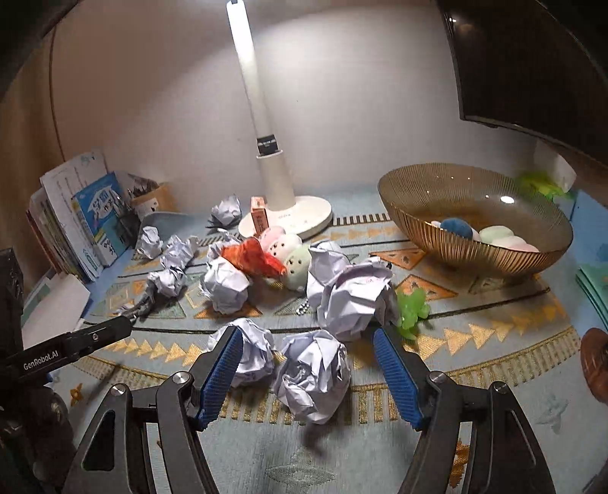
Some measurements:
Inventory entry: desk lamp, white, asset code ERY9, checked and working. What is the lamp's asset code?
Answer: ERY9
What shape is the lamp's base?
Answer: The lamp's base is a flat, round disc.
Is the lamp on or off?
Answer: On
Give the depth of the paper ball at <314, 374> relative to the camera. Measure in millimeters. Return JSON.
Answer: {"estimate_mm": 119}
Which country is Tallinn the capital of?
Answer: Estonia
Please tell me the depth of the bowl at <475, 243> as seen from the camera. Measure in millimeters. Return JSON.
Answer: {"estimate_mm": 143}
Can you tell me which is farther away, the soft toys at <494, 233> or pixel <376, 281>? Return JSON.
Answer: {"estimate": "soft toys at <494, 233>"}
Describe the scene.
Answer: A table with a patterned cloth is scattered with crumpled white paper and a few small colourful items. A lit white lamp stands at the back, with a large ribbed bowl to the right and books and papers to the left. Black gripper jaws with blue pads reach in from the bottom.
